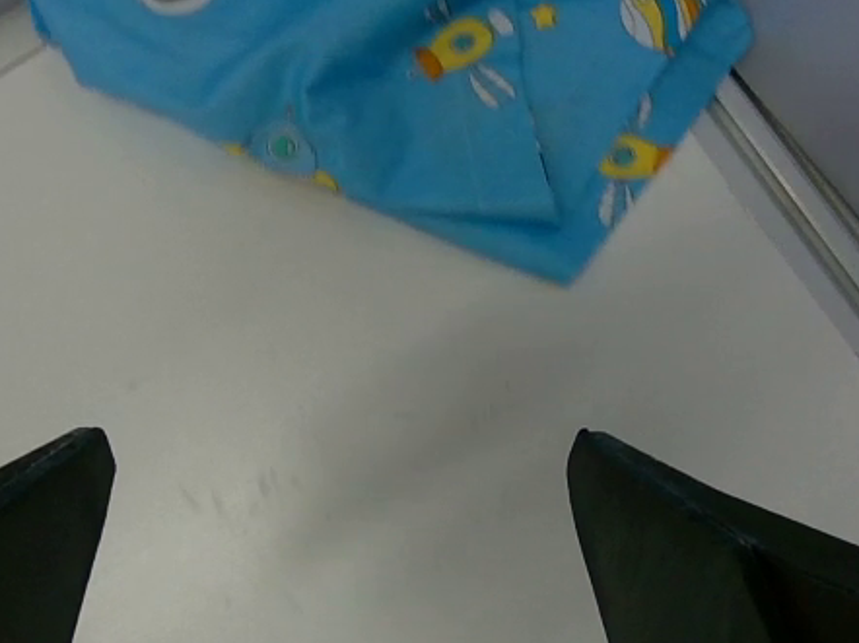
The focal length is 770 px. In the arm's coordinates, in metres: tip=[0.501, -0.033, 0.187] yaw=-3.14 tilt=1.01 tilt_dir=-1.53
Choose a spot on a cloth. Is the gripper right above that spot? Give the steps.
Cloth: pixel (426, 45)
Spot straight below the gripper: (364, 453)
Offset right in the image ~ 0.028 m
Offset up in the image ~ 0.181 m
Image right, in the arm's axes = (cos(yaw), sin(yaw)) = (cos(-3.14), sin(-3.14)) = (-1.000, -0.002)
Image up, in the arm's axes = (-sin(yaw), cos(yaw)) = (0.002, -1.000)
Move = offset right * image right + offset up * image up = 0.028 * (-1.000, -0.002) + 0.181 * (0.002, -1.000) = (-0.028, -0.181) m
Target = tip + move = (0.501, -0.033) + (-0.028, -0.181) = (0.473, -0.214) m
Distance to move = sqrt((-0.028)**2 + (-0.181)**2) = 0.183 m
Lined up (within 0.02 m)? 0.183 >= 0.02, so no
